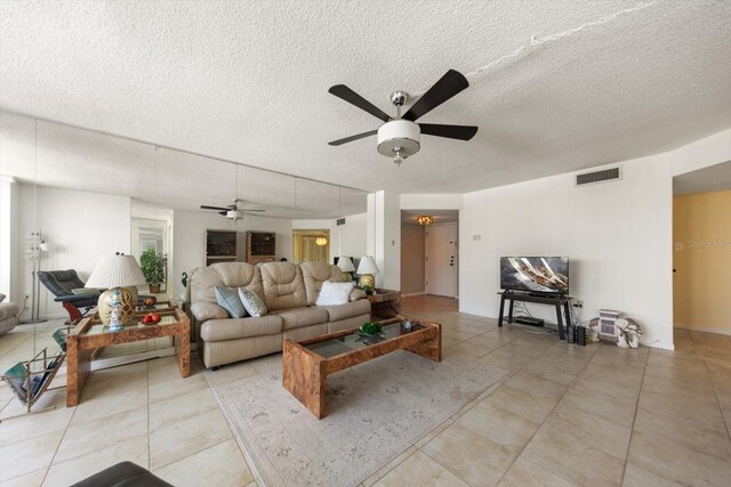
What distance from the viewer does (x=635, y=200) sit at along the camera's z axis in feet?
11.3

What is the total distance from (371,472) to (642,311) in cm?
414

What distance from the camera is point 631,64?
1.69 meters

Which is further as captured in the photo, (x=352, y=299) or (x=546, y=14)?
(x=352, y=299)

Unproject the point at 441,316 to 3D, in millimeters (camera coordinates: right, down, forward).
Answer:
(1489, 1433, 5078)

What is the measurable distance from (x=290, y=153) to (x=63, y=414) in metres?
2.98

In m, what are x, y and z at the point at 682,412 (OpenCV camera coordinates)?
(2.42, 1.29, 1.98)

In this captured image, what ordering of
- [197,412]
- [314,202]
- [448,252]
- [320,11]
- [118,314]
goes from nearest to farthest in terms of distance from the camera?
[320,11] < [197,412] < [118,314] < [314,202] < [448,252]

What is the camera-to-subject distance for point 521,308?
4.52 meters

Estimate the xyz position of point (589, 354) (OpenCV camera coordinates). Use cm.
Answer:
(273, 135, 316)

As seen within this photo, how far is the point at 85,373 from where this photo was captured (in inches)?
88.7

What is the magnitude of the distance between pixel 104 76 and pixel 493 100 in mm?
2862

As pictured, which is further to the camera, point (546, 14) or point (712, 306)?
point (712, 306)

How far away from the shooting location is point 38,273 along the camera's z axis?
2.56m

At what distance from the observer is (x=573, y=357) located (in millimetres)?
3049

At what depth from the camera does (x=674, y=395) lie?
2.22m

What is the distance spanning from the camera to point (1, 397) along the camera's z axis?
2068mm

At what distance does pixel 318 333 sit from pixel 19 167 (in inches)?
137

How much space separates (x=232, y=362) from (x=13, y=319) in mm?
2594

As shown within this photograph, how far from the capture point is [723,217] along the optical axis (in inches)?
153

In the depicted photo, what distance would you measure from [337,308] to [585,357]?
120 inches

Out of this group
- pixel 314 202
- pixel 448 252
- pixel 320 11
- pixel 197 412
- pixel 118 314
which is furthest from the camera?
pixel 448 252

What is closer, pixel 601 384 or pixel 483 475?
pixel 483 475
